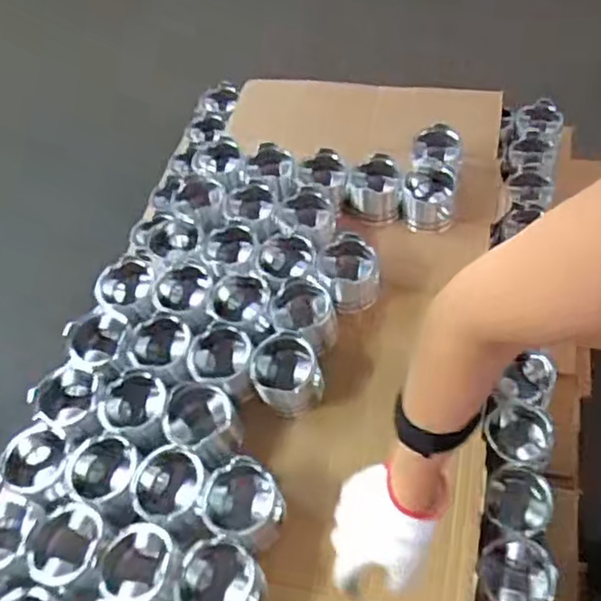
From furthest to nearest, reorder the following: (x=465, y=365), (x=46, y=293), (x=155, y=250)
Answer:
(x=46, y=293)
(x=155, y=250)
(x=465, y=365)

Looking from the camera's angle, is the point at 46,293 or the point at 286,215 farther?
the point at 46,293

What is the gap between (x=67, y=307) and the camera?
2113 mm

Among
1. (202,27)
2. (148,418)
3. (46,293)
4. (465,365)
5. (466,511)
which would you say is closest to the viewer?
(465,365)

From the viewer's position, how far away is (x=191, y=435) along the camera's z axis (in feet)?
3.025

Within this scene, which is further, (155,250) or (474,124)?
(474,124)

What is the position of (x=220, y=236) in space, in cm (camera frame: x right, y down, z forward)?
(-12.6, -10.5, 108.2)

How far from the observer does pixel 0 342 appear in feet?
6.693

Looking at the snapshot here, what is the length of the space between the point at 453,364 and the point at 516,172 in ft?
3.016

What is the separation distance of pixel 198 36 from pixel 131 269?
0.884 meters

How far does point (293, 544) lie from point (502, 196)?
0.718m

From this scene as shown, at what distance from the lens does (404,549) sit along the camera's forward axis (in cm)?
55.3

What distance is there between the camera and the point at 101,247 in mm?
2074

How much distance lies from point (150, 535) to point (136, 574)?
0.087 metres

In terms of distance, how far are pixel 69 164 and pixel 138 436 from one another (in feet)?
4.059

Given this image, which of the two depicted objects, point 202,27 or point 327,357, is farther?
point 202,27

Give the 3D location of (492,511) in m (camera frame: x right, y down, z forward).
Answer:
(0.264, 0.288, 0.904)

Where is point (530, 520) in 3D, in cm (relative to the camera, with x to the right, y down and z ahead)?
(31.1, 29.5, 88.3)

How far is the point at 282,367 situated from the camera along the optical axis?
96.1 cm

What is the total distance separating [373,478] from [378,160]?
68.3 cm

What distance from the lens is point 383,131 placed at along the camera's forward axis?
1.490 meters

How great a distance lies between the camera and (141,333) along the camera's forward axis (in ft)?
3.296

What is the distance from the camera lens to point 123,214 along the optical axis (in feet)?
6.684
